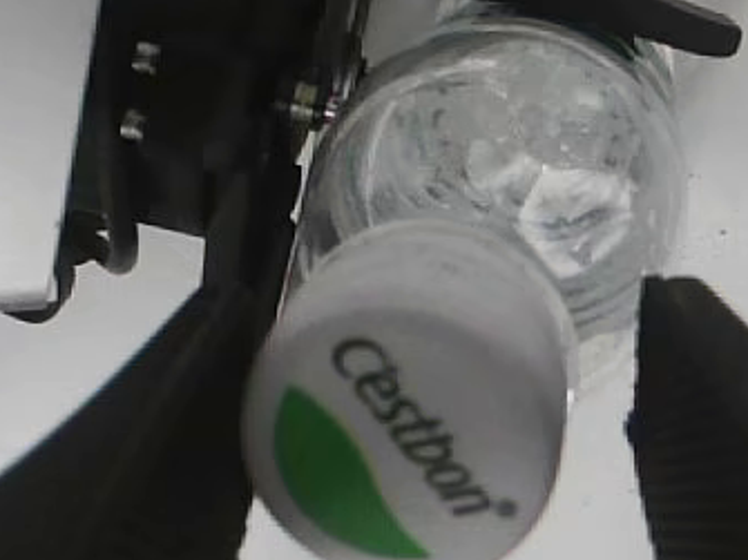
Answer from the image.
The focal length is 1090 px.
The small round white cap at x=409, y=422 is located 4.9 cm from the end effector's fingertips.
